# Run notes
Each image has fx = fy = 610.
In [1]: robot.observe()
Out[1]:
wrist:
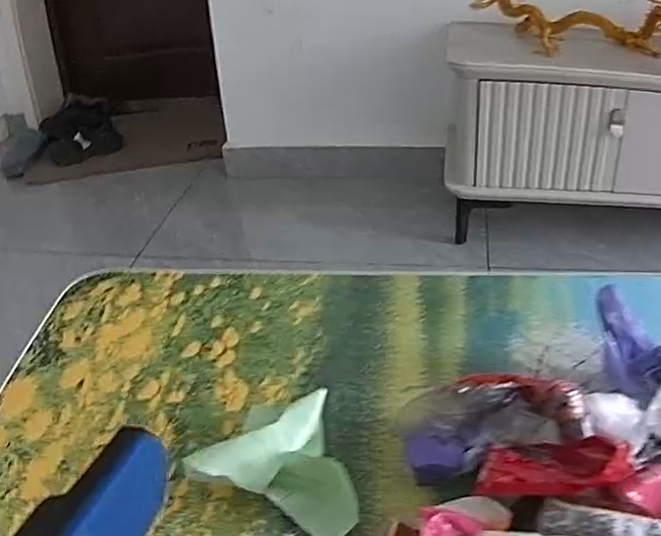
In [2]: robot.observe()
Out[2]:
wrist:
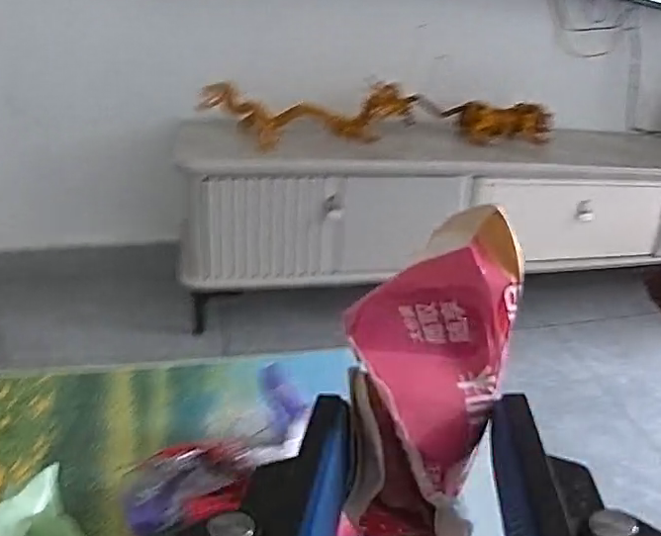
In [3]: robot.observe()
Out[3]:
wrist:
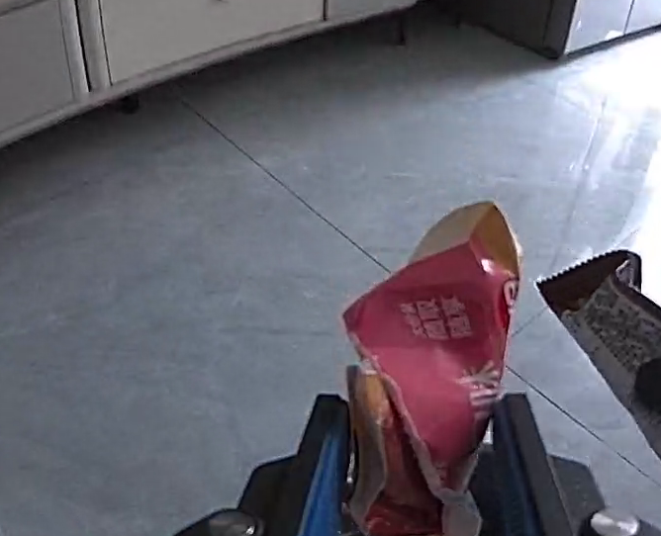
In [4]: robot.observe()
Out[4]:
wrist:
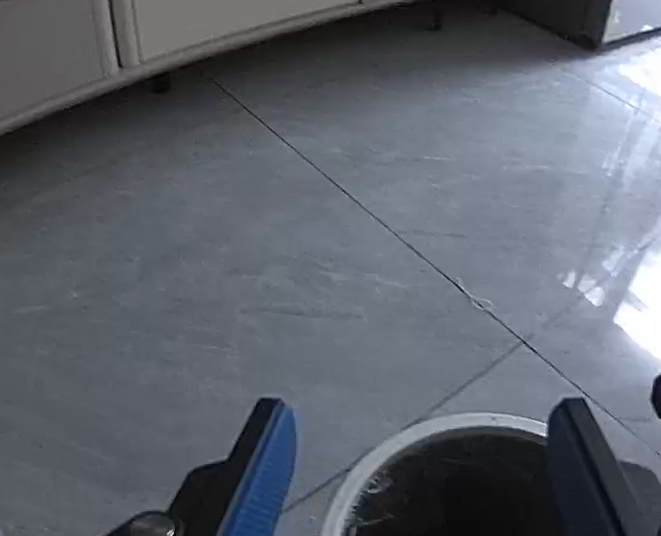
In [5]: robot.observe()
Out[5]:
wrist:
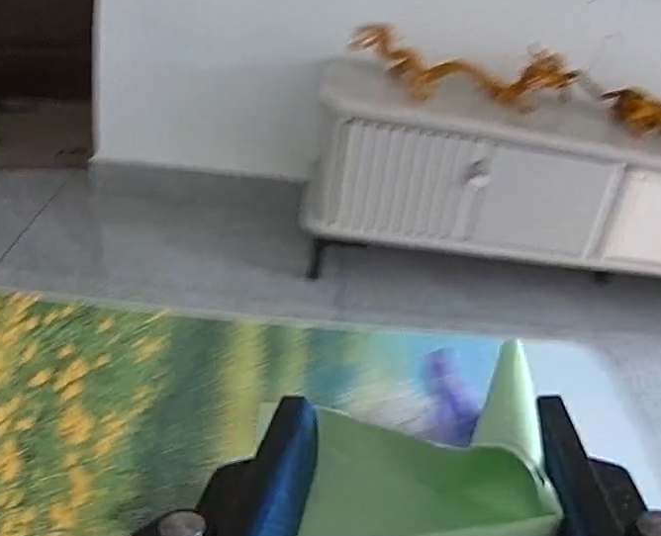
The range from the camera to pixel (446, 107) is 1.2 metres.
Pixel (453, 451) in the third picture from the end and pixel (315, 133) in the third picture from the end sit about 1.2 metres from each other.
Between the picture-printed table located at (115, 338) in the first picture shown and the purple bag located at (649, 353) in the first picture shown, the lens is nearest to the purple bag.
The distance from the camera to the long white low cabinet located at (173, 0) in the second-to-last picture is 1.1 metres.
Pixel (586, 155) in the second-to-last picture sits 1.2 metres from the camera.
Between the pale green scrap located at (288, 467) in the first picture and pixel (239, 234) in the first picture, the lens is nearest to the pale green scrap located at (288, 467) in the first picture.
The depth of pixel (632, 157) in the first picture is 1.1 metres.
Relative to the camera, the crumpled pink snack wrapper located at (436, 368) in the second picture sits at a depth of 0.1 metres.
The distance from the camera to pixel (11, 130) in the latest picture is 1.8 metres.
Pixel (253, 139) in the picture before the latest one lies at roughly 1.2 metres from the camera.
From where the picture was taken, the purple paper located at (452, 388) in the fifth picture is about 0.4 metres away.
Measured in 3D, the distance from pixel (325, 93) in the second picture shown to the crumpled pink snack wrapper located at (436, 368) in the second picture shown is 1.4 metres.
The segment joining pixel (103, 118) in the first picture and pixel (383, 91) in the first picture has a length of 1.1 metres.
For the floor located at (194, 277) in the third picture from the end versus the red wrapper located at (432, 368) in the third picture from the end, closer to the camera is the red wrapper.
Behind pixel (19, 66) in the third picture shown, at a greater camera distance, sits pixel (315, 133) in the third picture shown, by 0.3 metres.
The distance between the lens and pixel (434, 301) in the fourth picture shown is 0.9 metres.
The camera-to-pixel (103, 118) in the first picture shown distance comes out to 1.9 metres.
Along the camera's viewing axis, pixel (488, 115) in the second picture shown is 1.4 metres out.
